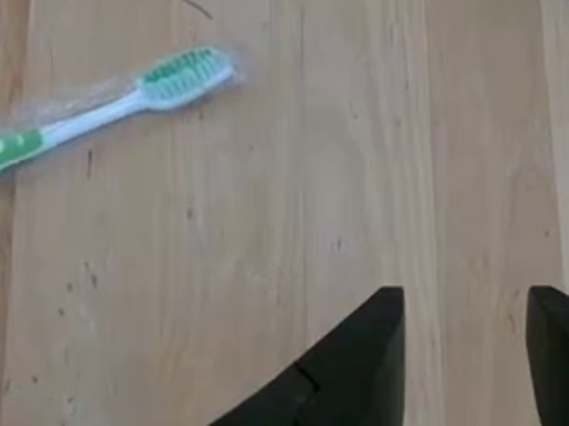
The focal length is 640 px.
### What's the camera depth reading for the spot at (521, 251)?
about 0.216 m

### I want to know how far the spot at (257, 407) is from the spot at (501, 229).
about 0.172 m

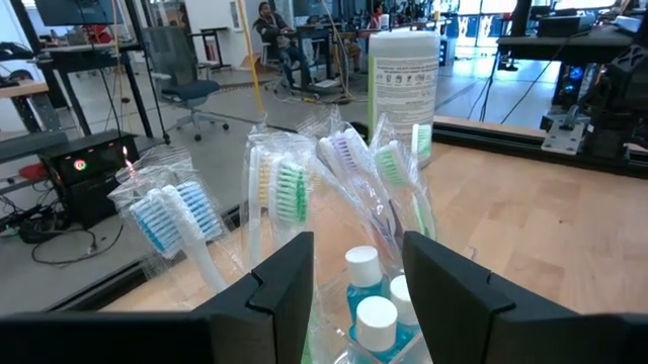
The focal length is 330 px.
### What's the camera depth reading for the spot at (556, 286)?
about 0.309 m

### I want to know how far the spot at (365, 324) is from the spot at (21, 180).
about 2.825 m

